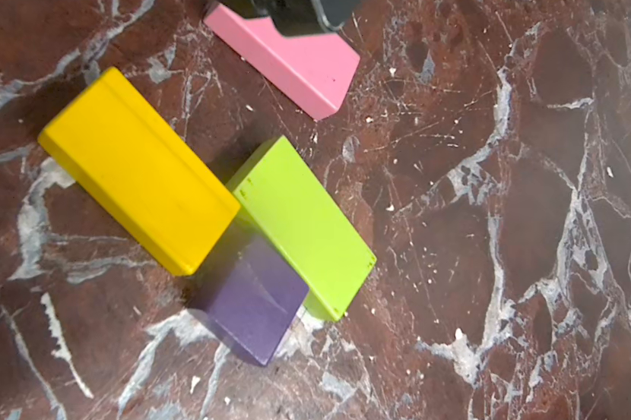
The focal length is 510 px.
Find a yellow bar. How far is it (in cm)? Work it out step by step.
Position in the image: (106, 139)
Endpoints: (73, 101), (215, 243)
Span in the image = √((215 - 73)² + (243 - 101)²) = 201 px
Real span ≈ 5.9 cm
Depth = focal length · real span / span in the image = 510 · 5.9 / 201 = 15.0 cm
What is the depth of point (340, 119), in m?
0.221
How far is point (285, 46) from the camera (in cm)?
19.2
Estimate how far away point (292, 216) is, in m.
0.180
